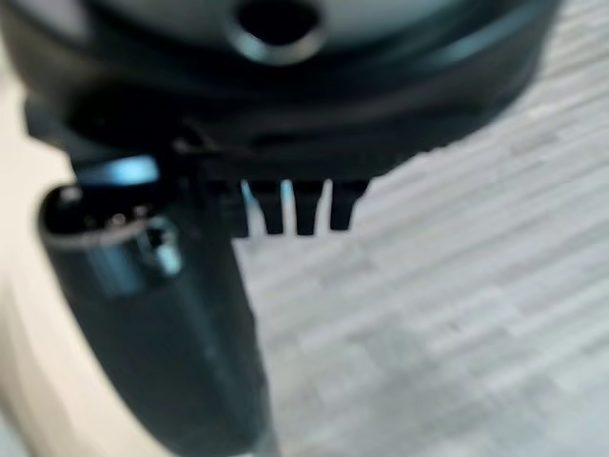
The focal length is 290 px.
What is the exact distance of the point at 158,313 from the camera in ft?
0.242

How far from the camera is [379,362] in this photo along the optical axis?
60.2 centimetres

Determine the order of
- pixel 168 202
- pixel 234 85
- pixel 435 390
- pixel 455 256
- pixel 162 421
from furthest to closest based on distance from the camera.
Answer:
pixel 455 256
pixel 435 390
pixel 162 421
pixel 168 202
pixel 234 85

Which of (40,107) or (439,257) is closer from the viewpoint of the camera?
(40,107)

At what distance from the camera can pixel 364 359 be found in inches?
24.17

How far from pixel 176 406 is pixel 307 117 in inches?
3.61

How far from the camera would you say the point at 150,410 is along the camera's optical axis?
0.291 ft

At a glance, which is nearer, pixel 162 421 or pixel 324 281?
pixel 162 421

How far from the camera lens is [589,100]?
2.562 ft

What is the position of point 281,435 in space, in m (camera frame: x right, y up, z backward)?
(-0.045, -0.401, -0.586)

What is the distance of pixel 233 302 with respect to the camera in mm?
89

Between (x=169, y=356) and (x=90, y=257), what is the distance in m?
0.034

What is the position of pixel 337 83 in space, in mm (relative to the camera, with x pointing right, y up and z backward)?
(6, 26, -47)

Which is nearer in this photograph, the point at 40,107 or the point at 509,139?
the point at 40,107

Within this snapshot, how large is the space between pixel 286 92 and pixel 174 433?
0.352 ft

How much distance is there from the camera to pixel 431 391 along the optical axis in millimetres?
547

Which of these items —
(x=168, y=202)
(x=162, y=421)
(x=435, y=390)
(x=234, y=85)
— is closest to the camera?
(x=234, y=85)

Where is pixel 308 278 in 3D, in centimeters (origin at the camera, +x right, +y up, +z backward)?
(1.5, -10.5, -76.2)

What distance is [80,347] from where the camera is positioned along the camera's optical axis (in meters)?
0.309

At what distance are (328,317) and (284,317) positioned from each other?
114 millimetres

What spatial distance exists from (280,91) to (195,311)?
60 millimetres

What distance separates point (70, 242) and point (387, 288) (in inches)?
26.82

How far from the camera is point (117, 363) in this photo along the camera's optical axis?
8.0 cm
